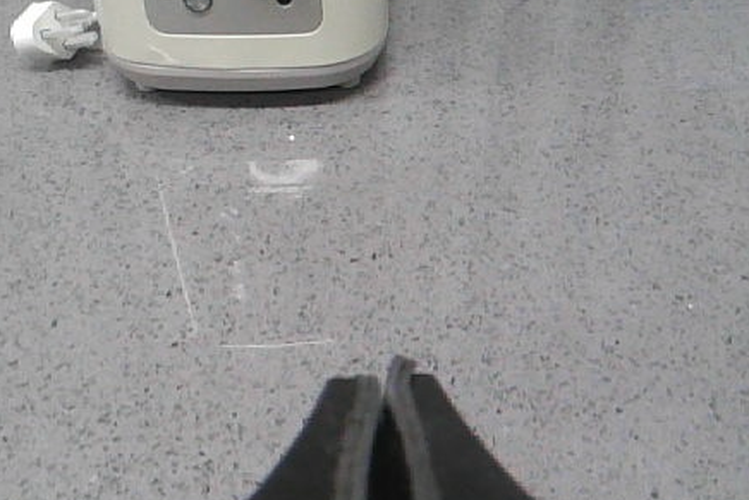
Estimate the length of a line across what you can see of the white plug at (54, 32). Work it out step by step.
True size ≈ 3.1 cm
Opposite edges: (54, 2), (54, 59)
Apparent size = 59 − 2 = 57 px
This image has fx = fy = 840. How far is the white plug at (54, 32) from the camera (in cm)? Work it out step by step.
Depth = focal length × true size ÷ apparent size = 840 × 3.1 ÷ 57 = 45.7 cm
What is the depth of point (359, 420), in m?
0.105
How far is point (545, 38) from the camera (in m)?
0.509
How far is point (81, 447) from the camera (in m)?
0.281
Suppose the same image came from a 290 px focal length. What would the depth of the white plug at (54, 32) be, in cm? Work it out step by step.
Depth = focal length × true size ÷ apparent size = 290 × 3.1 ÷ 57 = 15.8 cm
